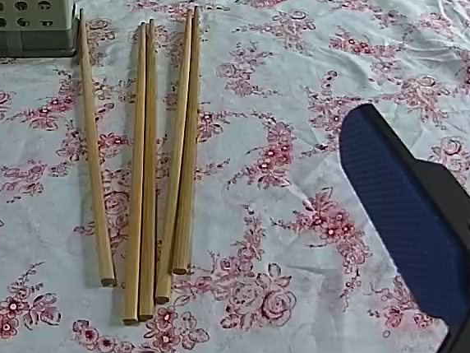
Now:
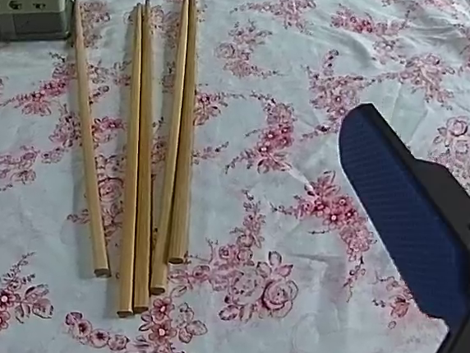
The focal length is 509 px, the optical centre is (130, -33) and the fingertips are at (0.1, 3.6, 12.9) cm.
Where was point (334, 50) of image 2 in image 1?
[332, 71]
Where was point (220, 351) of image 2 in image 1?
out of view
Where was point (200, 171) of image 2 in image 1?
[202, 187]
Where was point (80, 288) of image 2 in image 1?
[86, 296]
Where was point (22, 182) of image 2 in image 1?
[30, 194]
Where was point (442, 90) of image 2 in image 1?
[437, 110]
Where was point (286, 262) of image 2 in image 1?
[285, 274]
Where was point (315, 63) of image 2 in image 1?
[314, 84]
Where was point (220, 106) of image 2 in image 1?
[222, 124]
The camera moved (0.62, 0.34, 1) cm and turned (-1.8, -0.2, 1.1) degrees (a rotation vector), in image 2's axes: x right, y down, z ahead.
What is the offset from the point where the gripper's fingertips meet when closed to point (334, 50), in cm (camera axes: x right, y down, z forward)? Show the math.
Same point in image 1: (332, 71)
Lens distortion: too large to triangulate
Depth by eye ≈ 35.1 cm
Right of the camera ≈ 15.0 cm
Down from the camera ≈ 6.1 cm
Offset = (right, down, depth) - fingertips = (15.0, 6.1, 35.1) - (0.1, 3.6, 12.9) = (14.9, 2.5, 22.2) cm
Would closing now pinch that exact spot? no
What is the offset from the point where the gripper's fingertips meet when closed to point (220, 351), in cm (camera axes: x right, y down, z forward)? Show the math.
Same point in image 1: out of view, so can't triangulate
Depth by eye ≈ 16.3 cm
Right of the camera ≈ 3.7 cm
Down from the camera ≈ 15.8 cm
Offset = (right, down, depth) - fingertips = (3.7, 15.8, 16.3) - (0.1, 3.6, 12.9) = (3.6, 12.2, 3.4) cm
Would closing now pinch that exact spot? no
